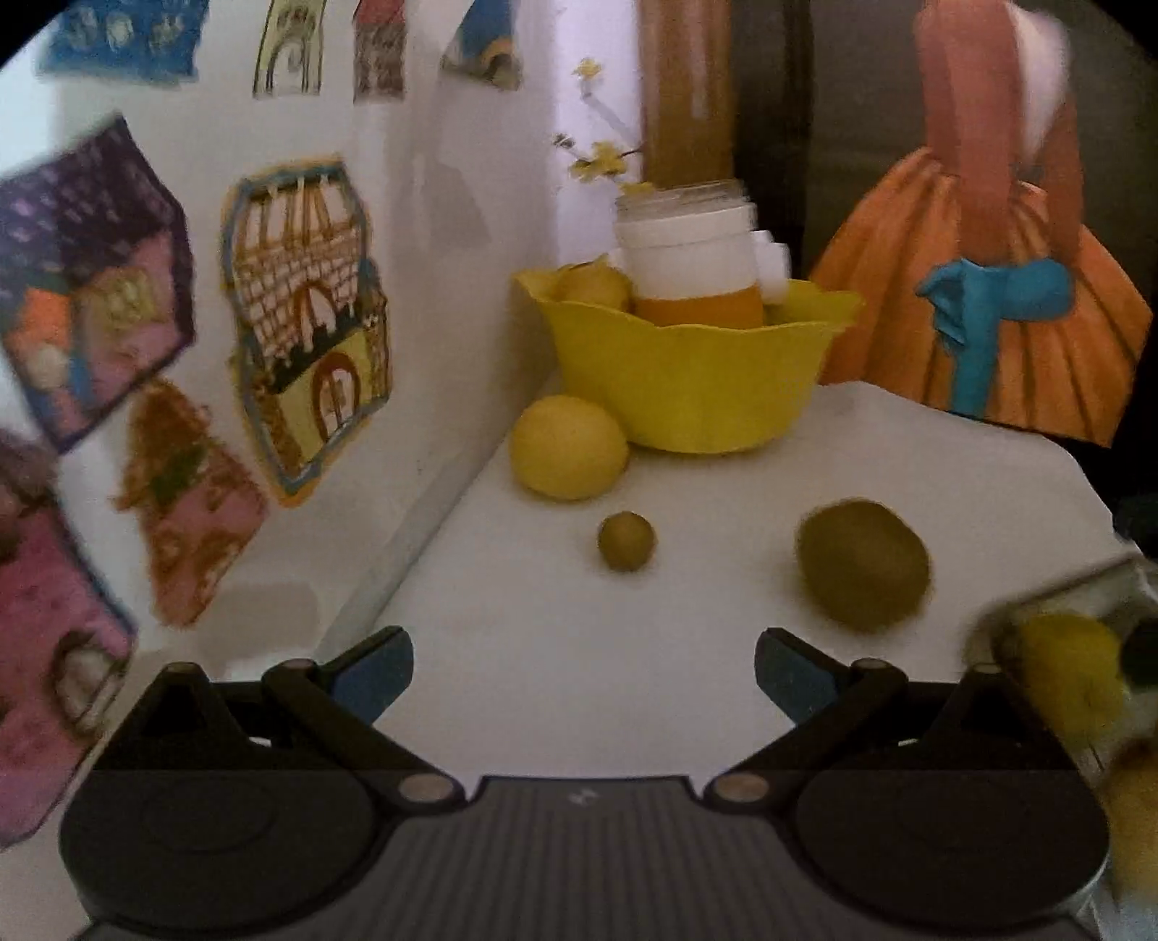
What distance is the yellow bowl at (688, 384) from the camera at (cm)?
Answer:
27.0 centimetres, roughly.
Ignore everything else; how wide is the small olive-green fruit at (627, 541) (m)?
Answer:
About 0.026 metres, judging by the image.
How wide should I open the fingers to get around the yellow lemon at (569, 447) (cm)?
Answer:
Roughly 6.2 centimetres.
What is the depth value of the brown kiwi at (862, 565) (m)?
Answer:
Approximately 0.190 metres.
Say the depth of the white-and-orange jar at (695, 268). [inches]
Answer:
Depth: 10.6 inches.
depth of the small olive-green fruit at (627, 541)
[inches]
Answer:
Estimated at 9.3 inches.
